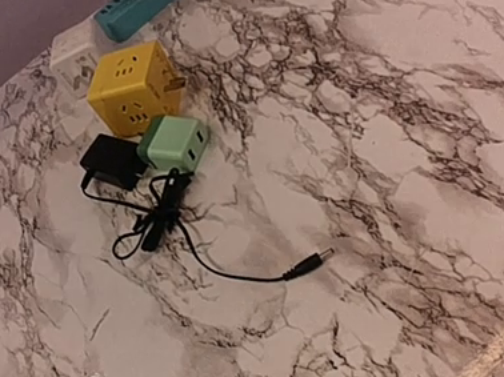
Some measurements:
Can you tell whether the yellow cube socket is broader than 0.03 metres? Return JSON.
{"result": true}
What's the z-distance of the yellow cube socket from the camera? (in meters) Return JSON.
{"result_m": 0.364}
